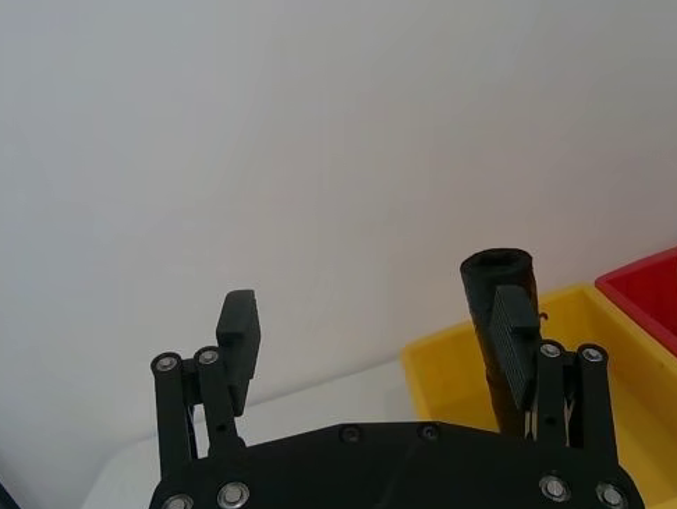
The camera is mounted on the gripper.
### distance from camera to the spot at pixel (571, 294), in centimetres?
47.7 centimetres

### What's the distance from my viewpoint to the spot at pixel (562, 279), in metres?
0.558 metres

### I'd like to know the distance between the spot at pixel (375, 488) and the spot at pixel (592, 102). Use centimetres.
49.9 centimetres

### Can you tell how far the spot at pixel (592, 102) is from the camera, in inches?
19.9 inches

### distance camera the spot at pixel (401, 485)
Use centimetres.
10.6 centimetres

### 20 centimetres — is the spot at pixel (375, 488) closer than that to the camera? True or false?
true

